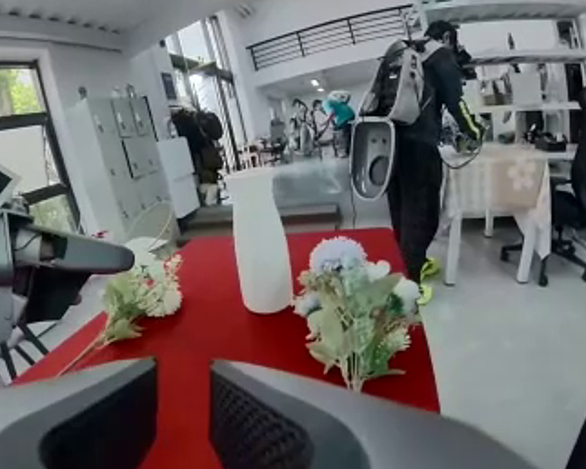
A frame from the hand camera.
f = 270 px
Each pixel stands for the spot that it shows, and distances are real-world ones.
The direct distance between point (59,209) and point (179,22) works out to 2.67 m.
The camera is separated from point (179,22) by 2.59 m.
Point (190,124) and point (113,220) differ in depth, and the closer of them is point (113,220).
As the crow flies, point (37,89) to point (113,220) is 1.78 m.
